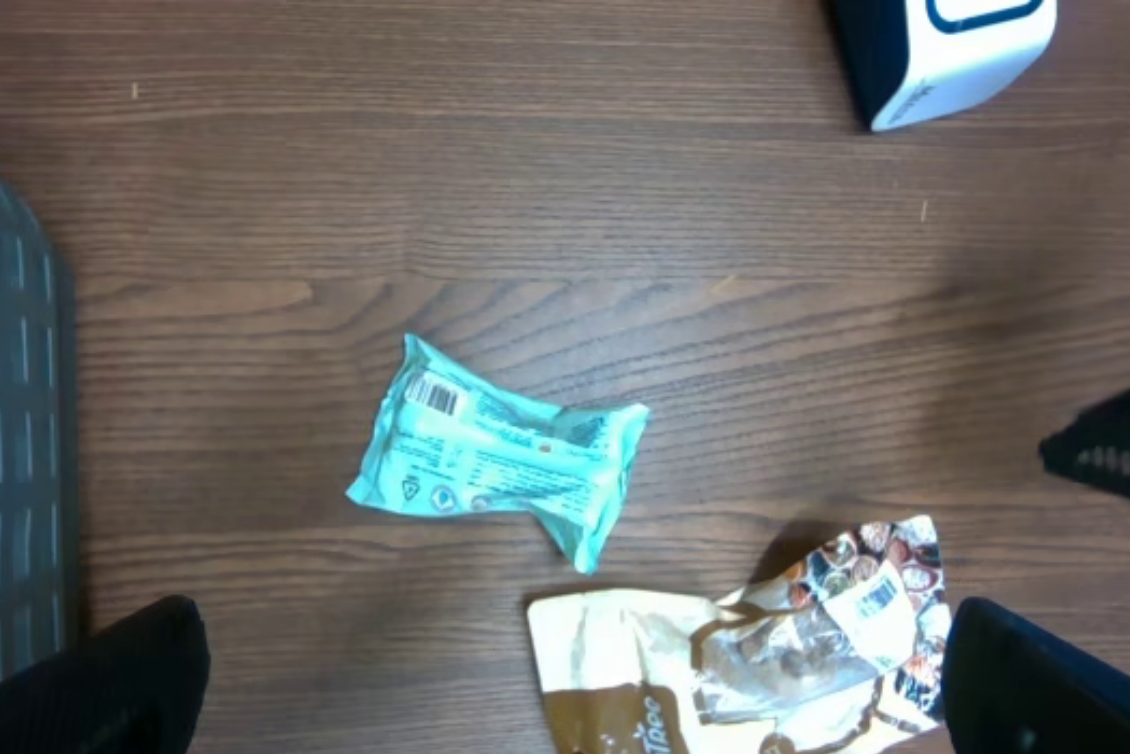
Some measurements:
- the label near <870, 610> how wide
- 3.5 centimeters
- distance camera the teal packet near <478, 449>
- 32.8 centimeters
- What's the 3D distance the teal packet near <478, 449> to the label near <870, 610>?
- 22.0 centimeters
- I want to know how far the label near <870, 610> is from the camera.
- 36.1 centimeters
